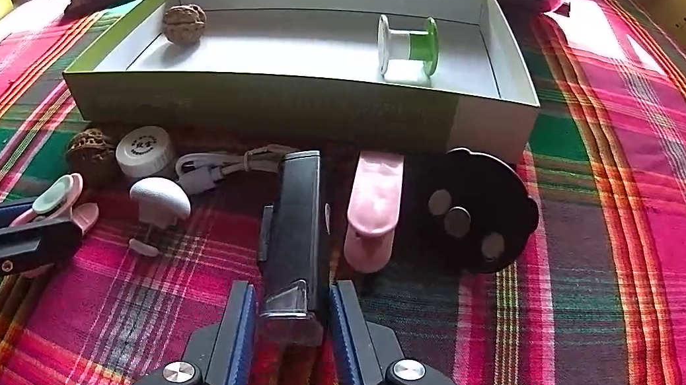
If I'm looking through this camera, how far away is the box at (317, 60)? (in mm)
About 238 mm

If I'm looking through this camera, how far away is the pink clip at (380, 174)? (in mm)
About 147 mm

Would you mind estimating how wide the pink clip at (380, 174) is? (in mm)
About 17 mm

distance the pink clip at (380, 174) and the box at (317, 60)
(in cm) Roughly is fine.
About 12 cm

